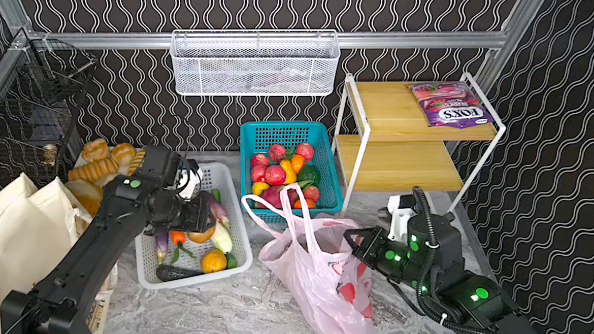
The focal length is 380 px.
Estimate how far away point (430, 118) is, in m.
0.82
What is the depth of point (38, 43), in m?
0.93
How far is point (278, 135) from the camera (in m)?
1.19
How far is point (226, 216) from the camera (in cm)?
101.0
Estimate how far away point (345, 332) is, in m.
0.79
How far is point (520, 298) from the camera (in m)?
0.90
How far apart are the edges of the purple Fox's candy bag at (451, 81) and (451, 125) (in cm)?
12.7
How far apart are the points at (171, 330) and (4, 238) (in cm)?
40.4
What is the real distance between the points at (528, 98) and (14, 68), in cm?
118.8
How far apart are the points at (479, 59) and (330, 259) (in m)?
0.74
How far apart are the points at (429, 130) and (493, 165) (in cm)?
32.8
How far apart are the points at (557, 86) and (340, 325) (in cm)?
68.3
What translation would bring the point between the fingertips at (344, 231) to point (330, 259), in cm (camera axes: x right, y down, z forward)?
-3.7, 4.8, -3.7
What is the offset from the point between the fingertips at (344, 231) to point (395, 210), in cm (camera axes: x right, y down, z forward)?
7.1, -4.4, -6.9
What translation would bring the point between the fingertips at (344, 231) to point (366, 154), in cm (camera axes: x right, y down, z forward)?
7.1, -16.1, 9.1
